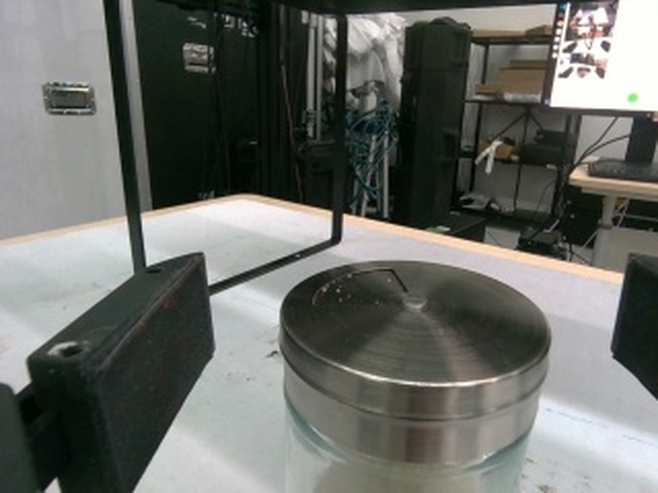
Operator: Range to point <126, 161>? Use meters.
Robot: about 0.273 meters
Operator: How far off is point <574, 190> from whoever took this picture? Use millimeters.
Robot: about 2396 millimeters
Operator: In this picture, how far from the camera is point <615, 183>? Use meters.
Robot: about 1.020 meters
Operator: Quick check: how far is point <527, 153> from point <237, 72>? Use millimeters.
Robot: about 1784 millimeters
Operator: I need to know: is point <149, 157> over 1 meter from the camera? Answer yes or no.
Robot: yes
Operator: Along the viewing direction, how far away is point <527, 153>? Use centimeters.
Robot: about 267.4 centimeters
